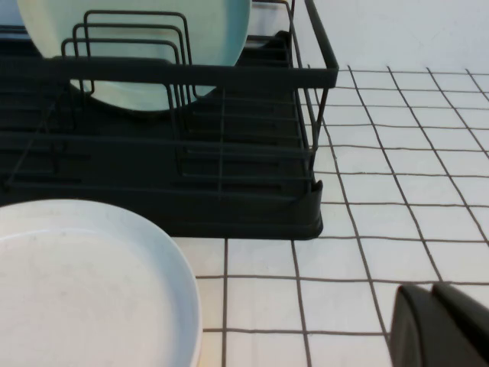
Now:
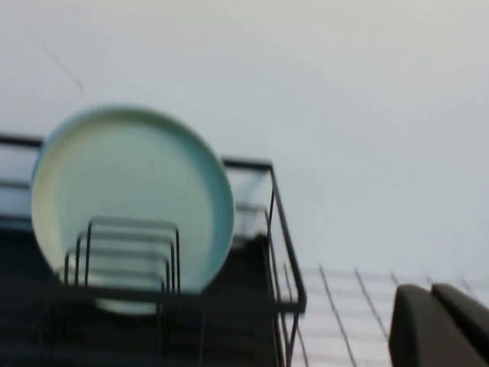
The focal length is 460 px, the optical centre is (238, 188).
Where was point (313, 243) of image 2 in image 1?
[340, 37]
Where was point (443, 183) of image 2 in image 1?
out of view
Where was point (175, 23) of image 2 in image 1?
out of view
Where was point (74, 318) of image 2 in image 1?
[88, 119]
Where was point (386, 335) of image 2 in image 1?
[418, 123]
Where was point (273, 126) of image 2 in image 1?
out of view
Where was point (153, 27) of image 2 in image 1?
out of view
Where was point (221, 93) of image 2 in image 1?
out of view
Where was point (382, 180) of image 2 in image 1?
out of view
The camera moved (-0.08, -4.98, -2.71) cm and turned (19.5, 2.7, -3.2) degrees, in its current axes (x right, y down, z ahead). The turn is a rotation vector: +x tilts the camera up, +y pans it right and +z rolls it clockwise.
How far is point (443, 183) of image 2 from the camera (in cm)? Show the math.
Match in image 1: out of view, so can't triangulate
Depth ≈ 57.0 cm
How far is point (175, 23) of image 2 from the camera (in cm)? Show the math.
Match in image 1: out of view, so can't triangulate
Depth ≈ 49.2 cm
